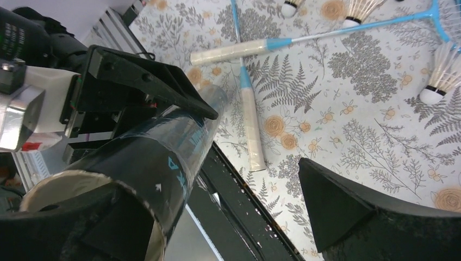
camera range to the pale racket handle at column 258, row 46 (cm): 43.7
the pale racket handle at column 258, row 46 left/right from fingers (cm; use signs: + is right): 4.8
the white feather shuttlecock at column 446, row 76 forward distance from tips along the gripper's pointing direction (cm): 18.9
the white feather shuttlecock at column 446, row 76 left-right relation to gripper: right
